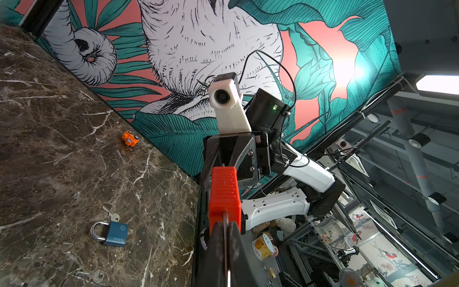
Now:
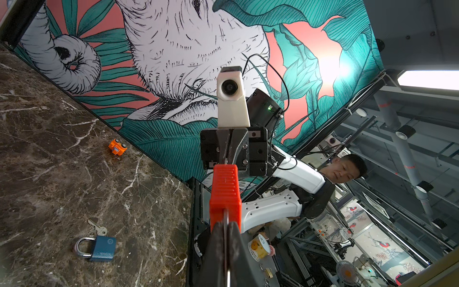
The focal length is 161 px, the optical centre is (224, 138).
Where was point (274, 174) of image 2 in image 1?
[285, 172]
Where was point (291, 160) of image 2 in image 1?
[302, 159]
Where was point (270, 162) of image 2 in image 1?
[280, 160]
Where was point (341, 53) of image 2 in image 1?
[358, 54]
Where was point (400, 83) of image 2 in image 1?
[418, 88]
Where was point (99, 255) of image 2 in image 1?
[112, 240]
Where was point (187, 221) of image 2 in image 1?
[194, 214]
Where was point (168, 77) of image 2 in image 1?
[181, 73]
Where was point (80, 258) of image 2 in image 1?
[95, 241]
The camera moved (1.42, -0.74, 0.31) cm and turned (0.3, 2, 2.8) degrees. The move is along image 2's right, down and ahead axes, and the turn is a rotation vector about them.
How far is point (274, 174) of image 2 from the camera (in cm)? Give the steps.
In image 1: (285, 172)
Lens distortion: small
With the camera's turn undone = (285, 172) rotated by (-0.3, -2, -2.8) degrees = (280, 170)
Parallax in x = 280 - 274 = 6 px, too small to triangulate
Depth ~ 36.2 cm
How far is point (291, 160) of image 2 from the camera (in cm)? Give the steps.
In image 1: (302, 159)
Lens distortion: small
With the camera's turn undone = (302, 159) rotated by (-0.3, -2, -2.8) degrees = (296, 156)
Parallax in x = 296 - 291 = 5 px, too small to triangulate
Depth ~ 37.8 cm
